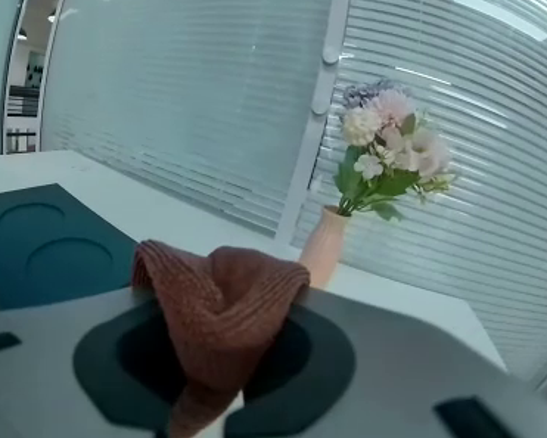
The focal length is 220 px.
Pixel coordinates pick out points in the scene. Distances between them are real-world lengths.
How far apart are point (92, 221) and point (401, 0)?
663 millimetres

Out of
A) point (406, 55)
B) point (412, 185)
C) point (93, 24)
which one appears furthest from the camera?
point (93, 24)

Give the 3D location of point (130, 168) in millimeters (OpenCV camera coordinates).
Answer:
(-406, -130, 540)

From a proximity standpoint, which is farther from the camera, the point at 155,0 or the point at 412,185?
the point at 155,0

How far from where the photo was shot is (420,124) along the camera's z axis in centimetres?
22.9

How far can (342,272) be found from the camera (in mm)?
444

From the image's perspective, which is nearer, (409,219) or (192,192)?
(409,219)

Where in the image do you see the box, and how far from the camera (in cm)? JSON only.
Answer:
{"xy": [40, 244], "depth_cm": 14.7}

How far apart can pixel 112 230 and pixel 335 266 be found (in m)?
0.320

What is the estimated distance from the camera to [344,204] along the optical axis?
33.4 cm

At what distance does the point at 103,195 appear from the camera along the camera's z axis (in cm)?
39.0

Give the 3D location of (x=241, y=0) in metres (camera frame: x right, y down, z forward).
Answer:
(-0.046, -0.482, 0.347)

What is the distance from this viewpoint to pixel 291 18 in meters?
0.351

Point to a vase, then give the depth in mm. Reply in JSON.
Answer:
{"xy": [325, 247], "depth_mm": 344}

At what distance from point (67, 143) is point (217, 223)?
2.379 feet

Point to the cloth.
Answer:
(217,303)

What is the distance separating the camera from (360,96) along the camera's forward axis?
271 mm

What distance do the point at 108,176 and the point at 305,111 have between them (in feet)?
1.711

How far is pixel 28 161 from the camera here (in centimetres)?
36.4

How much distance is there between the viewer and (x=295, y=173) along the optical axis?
0.443 metres
